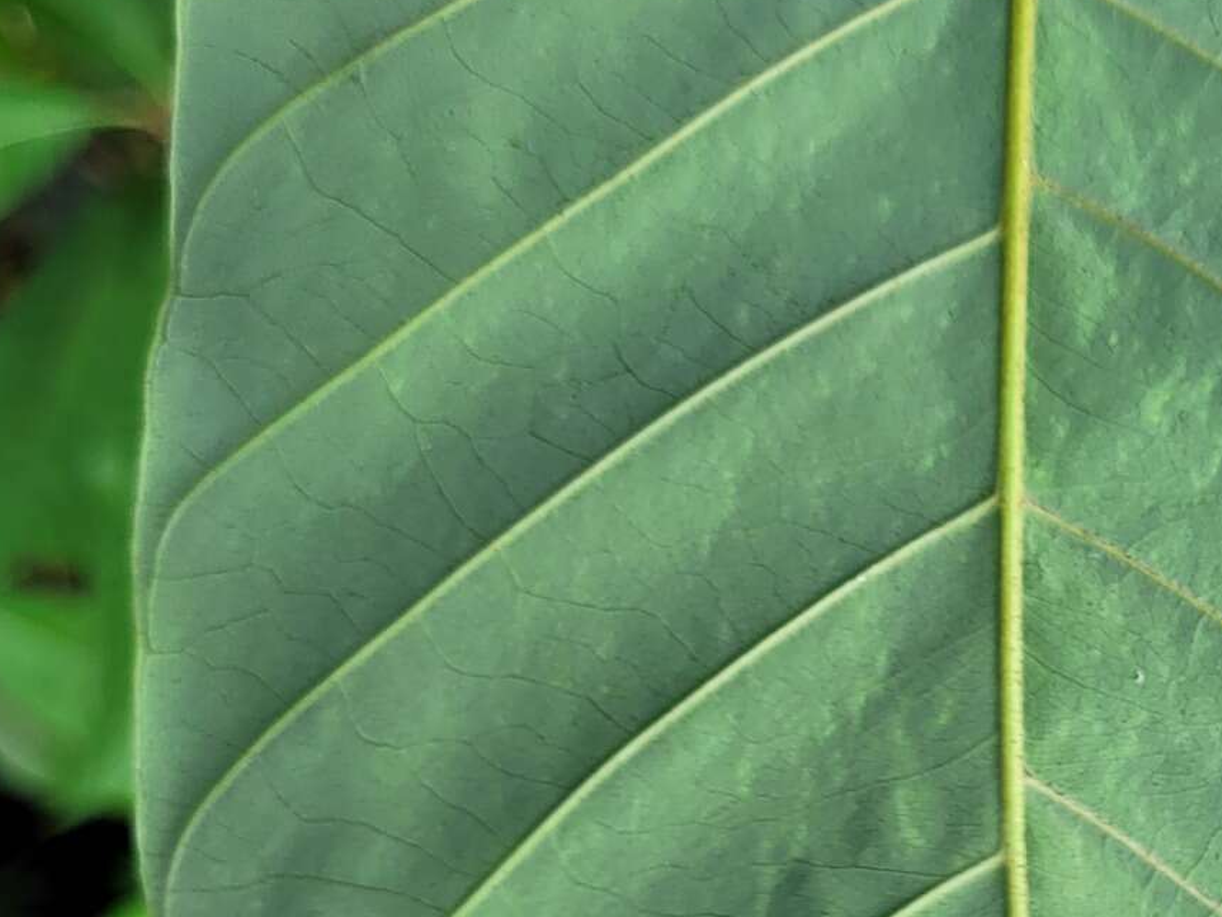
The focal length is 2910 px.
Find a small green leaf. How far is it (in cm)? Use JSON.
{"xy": [40, 510], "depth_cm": 47.1}
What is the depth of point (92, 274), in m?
0.472
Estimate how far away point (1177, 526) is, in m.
0.269
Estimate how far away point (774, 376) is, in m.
0.270
